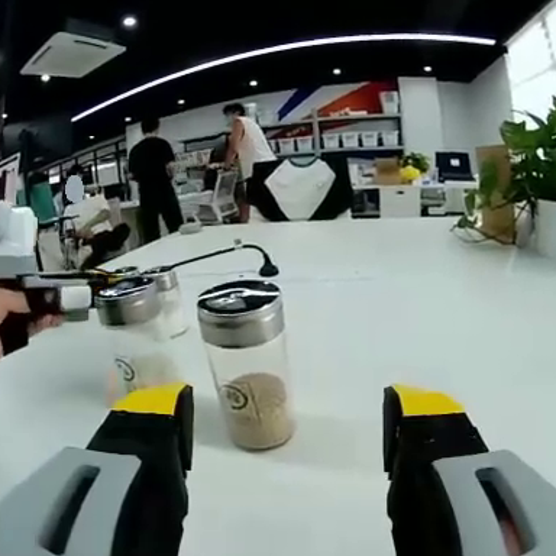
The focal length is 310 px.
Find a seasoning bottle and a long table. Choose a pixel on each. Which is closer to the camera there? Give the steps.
Seasoning bottle: pixel (249, 368), depth ≈ 17.3 cm
Long table: pixel (523, 339), depth ≈ 26.6 cm
Compare the depths: 17.3 < 26.6
Closer: seasoning bottle
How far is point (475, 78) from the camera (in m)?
3.601
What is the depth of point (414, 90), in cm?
416.0
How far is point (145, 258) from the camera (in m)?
0.805
